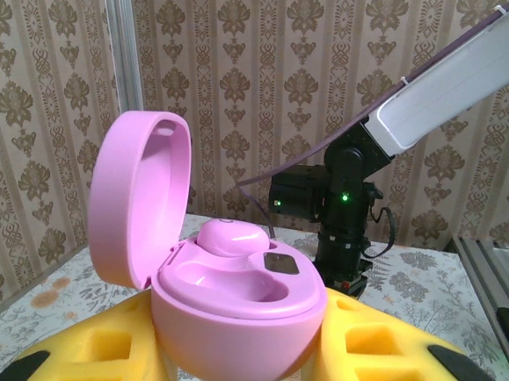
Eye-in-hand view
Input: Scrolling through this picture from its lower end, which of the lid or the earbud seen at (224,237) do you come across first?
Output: The earbud
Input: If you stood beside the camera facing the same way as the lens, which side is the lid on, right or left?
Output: Left
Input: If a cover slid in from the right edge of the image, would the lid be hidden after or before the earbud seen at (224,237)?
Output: After
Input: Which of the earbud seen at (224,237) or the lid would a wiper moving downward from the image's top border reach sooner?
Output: The lid
